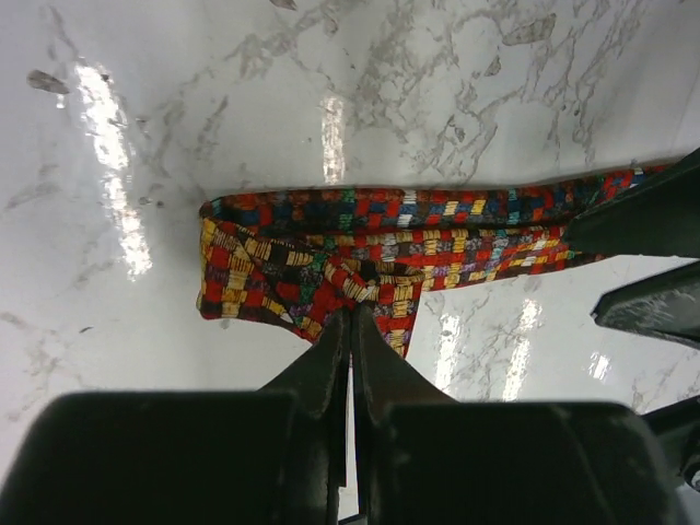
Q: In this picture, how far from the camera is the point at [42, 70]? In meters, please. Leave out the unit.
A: 0.131
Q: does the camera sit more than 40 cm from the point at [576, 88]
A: no
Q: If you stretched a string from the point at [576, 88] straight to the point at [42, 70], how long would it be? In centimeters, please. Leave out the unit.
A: 21.5
